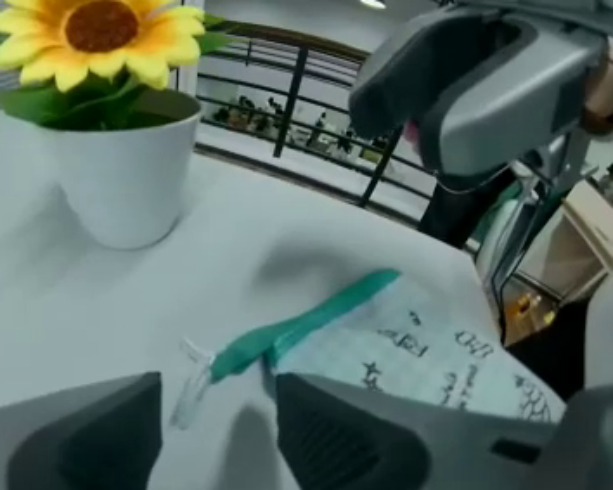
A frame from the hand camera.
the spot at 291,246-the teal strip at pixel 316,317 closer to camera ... the teal strip at pixel 316,317
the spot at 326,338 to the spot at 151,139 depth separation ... 0.038 m
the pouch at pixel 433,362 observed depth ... 0.129 m
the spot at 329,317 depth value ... 0.154 m
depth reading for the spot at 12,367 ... 0.073 m
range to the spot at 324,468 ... 0.069 m
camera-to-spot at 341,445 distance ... 0.065 m
